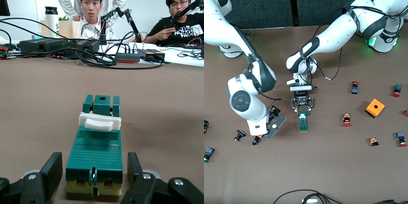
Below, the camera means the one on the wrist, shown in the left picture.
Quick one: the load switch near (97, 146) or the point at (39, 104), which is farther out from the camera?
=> I'd go with the point at (39, 104).
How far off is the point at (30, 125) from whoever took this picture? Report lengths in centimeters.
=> It's roughly 23.1 centimeters from the lens.
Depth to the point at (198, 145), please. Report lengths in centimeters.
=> Its depth is about 19.4 centimeters.
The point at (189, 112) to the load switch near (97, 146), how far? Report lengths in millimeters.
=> I'd say 194 millimeters.
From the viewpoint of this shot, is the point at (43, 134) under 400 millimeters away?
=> yep
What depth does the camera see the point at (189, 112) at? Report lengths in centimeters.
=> About 27.2 centimeters.
